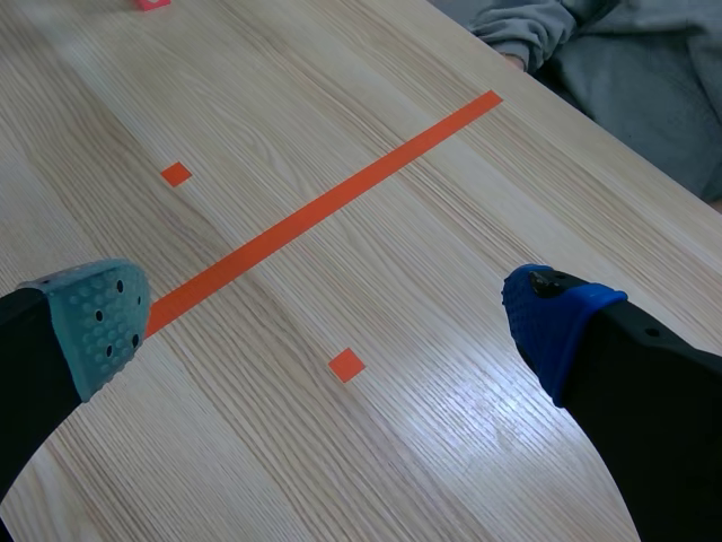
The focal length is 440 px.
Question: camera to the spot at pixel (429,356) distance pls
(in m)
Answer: Depth: 0.331m.

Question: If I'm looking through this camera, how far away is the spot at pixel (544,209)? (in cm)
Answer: Depth: 41.7cm.

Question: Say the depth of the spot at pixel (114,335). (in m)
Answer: The camera is 0.097m from the spot at pixel (114,335).

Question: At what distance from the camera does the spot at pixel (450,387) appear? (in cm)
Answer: Close to 32.1cm.

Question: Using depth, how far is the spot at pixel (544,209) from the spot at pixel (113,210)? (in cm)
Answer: Estimated: 37.7cm.

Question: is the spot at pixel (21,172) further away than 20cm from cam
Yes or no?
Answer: yes

